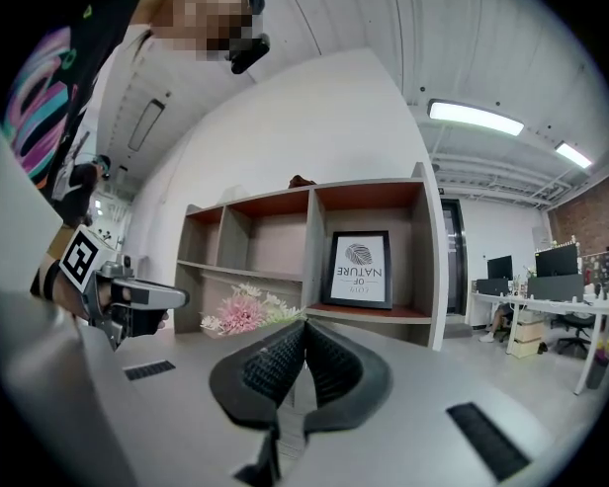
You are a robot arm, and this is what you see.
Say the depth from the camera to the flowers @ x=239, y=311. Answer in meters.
Depth: 0.17 meters.
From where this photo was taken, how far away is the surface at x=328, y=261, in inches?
17 inches.
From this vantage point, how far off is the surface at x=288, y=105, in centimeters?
Somewhere near 68 centimeters.
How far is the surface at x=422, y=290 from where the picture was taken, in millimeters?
Around 269 millimeters.
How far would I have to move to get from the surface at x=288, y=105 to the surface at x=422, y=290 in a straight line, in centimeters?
approx 106 centimeters
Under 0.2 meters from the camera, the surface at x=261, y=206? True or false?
false
